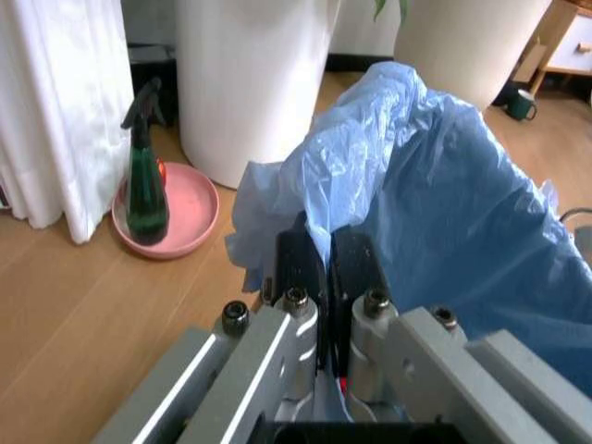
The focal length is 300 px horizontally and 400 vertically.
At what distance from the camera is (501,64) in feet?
3.026

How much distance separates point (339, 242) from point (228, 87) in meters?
0.562

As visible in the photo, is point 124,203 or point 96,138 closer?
point 96,138

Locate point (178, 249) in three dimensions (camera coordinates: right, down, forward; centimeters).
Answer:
(-22.0, 4.0, 57.4)

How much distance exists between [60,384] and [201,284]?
0.231 metres

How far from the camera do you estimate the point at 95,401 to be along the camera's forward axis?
16.66 inches

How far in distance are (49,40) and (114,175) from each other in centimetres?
21.4

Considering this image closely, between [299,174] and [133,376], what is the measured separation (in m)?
0.463

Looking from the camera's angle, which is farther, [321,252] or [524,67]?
[524,67]

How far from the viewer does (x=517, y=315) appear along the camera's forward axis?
22.9 cm

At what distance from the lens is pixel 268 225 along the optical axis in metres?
0.126

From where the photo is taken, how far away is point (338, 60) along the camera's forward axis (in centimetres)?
130.0

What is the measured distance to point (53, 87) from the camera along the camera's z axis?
42.7 centimetres

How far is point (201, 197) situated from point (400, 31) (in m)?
0.849

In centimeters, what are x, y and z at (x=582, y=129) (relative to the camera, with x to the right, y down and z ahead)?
(164.1, -39.2, 166.7)

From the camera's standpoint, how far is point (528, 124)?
1512 mm

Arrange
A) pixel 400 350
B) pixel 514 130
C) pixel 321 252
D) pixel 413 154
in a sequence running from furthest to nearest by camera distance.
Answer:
pixel 514 130
pixel 413 154
pixel 321 252
pixel 400 350

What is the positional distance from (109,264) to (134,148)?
0.564ft

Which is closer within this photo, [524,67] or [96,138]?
[96,138]

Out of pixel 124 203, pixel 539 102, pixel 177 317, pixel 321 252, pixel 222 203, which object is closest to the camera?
pixel 321 252

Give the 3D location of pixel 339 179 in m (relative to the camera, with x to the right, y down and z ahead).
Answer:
(0.018, -0.012, 0.115)

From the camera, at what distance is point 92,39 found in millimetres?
470

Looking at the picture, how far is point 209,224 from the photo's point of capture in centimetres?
64.4
